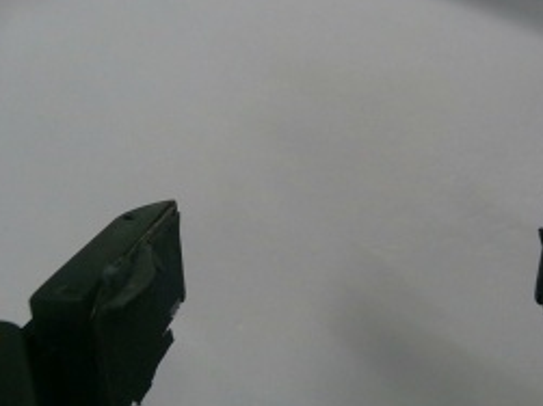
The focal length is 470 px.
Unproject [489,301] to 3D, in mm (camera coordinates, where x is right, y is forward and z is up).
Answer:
(70, 145, -32)

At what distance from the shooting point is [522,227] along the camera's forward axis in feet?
0.507

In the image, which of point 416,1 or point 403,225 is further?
point 416,1

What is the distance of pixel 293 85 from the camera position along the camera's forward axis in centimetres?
19.6

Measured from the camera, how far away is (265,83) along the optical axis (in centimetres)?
19.9

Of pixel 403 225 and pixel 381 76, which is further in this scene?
pixel 381 76

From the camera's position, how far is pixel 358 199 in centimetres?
16.8

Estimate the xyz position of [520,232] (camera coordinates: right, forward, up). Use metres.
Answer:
(0.086, 0.154, -0.010)

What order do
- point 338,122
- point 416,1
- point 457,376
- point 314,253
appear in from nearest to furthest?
point 457,376, point 314,253, point 338,122, point 416,1

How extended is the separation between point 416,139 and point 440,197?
26mm

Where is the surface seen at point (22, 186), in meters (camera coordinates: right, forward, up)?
(-0.094, 0.189, 0.006)

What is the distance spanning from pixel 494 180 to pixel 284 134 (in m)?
0.081

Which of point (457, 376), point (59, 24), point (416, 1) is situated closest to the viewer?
point (457, 376)

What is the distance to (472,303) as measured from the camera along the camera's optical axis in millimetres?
146

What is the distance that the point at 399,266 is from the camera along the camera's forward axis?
155 mm

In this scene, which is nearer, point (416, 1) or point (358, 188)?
point (358, 188)

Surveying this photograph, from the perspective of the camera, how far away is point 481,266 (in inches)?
5.93

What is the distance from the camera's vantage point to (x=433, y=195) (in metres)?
0.165

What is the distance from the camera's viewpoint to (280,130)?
0.187 meters

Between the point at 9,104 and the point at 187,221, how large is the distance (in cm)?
10.0

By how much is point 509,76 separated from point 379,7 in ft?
0.219

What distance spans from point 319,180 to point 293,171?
0.034 ft
